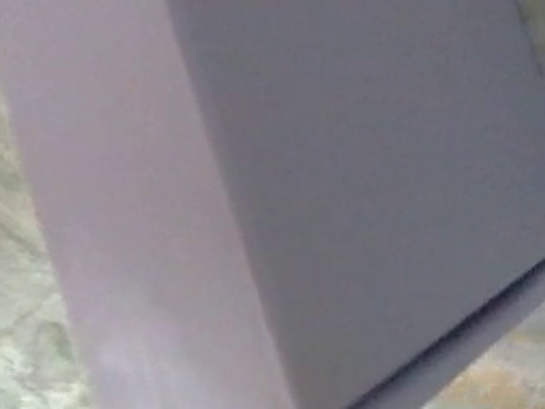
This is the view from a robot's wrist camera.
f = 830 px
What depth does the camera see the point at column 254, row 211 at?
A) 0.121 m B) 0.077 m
A) 0.121 m
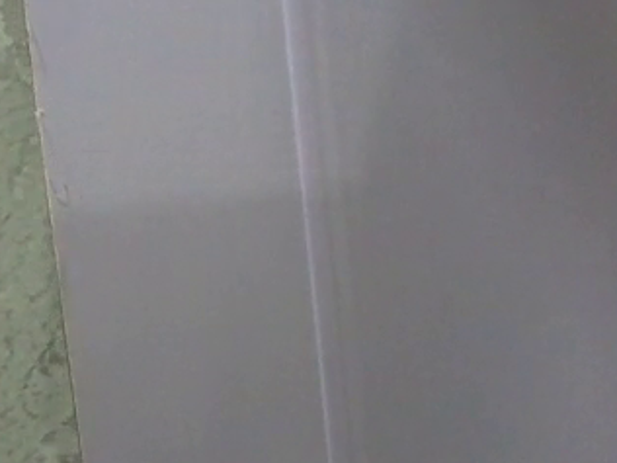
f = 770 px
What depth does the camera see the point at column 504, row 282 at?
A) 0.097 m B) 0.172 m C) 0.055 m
B) 0.172 m
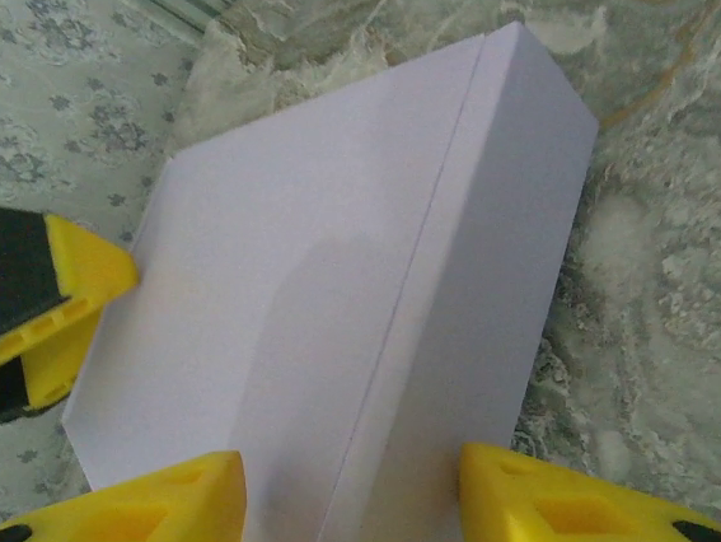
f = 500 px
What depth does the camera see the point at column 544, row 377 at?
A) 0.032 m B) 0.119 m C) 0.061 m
B) 0.119 m
